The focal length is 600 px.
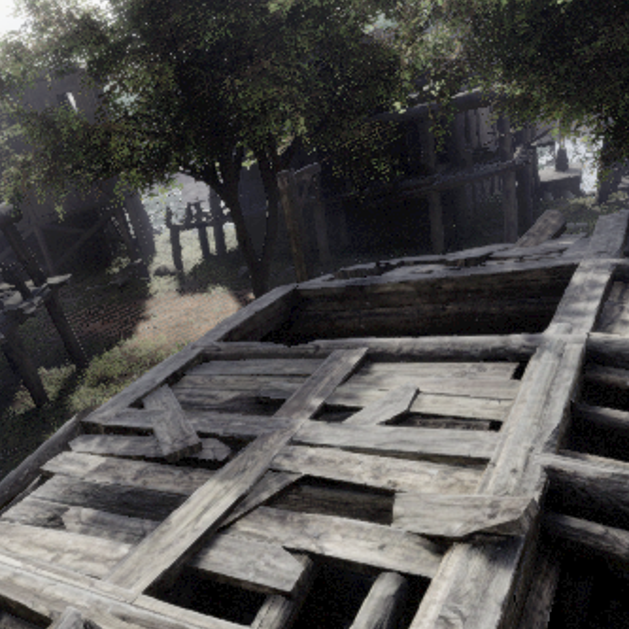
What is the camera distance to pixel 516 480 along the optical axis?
4312mm

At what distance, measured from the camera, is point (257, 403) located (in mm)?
6445

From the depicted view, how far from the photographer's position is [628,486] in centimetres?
424

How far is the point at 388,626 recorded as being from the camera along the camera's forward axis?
3.44 meters

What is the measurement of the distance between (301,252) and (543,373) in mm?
7894

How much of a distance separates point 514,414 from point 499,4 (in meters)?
9.24

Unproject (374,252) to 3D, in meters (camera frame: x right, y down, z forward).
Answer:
(2.24, -2.27, 25.46)

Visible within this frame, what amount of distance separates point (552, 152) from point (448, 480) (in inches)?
2053

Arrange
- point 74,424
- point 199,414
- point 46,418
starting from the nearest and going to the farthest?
point 199,414 < point 74,424 < point 46,418

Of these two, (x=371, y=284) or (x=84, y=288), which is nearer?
(x=371, y=284)

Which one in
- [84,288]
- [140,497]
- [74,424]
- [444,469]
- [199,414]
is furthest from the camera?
[84,288]

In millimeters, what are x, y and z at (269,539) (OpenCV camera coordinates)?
(-335, 1667, 4260)

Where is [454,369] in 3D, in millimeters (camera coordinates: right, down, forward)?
(1399, 609, 6462)

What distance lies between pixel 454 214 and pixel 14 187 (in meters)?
16.4

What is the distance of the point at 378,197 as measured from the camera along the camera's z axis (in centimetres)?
2400

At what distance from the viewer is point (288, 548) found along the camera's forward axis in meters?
4.15

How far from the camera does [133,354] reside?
18346mm

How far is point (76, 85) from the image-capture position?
93.0ft

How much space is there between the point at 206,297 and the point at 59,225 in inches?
433

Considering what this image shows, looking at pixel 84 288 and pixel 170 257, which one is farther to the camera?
pixel 170 257

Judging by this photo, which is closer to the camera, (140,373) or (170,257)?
(140,373)

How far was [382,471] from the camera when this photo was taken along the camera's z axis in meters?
4.79

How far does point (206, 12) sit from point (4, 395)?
36.6 ft
